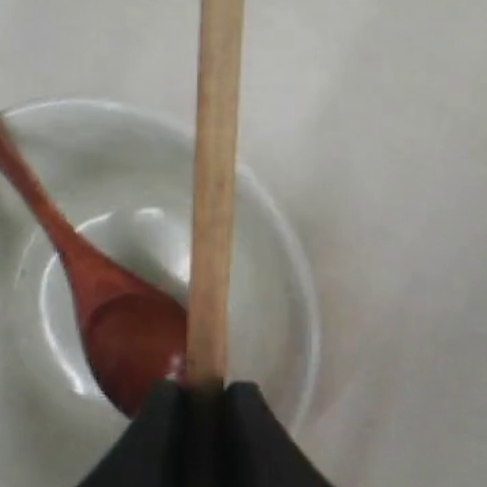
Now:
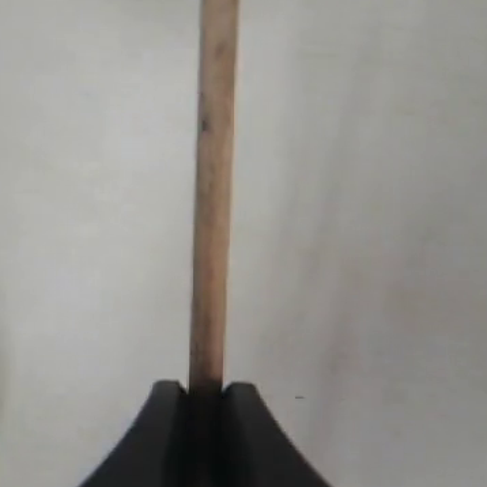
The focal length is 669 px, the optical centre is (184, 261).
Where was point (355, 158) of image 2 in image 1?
out of view
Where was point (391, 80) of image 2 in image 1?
out of view
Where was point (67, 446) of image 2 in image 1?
[444, 386]
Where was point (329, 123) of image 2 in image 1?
out of view
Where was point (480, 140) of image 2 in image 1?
out of view
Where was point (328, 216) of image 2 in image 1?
out of view
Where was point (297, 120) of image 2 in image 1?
out of view
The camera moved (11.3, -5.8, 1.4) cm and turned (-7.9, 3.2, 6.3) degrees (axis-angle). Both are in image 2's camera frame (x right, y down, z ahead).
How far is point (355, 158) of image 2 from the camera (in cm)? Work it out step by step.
Same point in image 1: out of view, so can't triangulate
Estimated depth ≈ 18.4 cm
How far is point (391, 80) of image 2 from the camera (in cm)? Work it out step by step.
Same point in image 1: out of view, so can't triangulate
Estimated depth ≈ 17.8 cm
